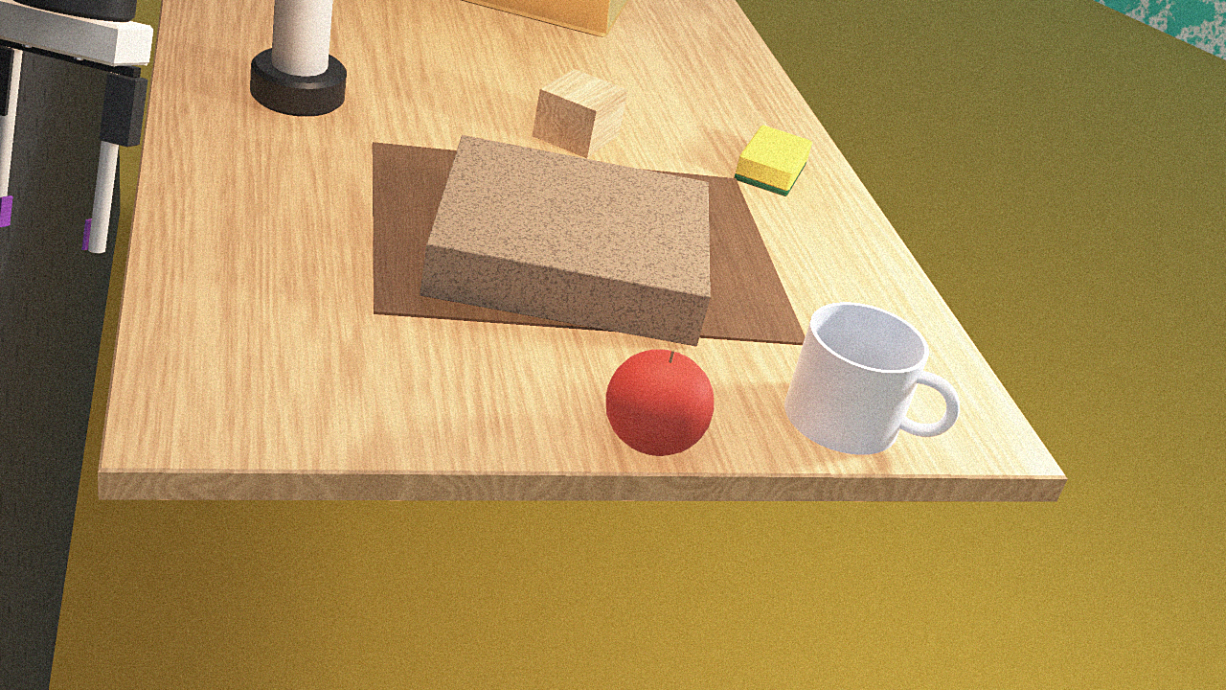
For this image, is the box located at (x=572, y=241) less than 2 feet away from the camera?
No.
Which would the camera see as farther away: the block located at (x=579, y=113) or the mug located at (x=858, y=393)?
The block.
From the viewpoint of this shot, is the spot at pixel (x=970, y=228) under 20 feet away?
Yes.
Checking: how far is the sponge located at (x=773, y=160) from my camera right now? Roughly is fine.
5 feet.
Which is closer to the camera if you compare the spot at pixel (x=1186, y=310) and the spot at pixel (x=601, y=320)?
The spot at pixel (x=601, y=320).
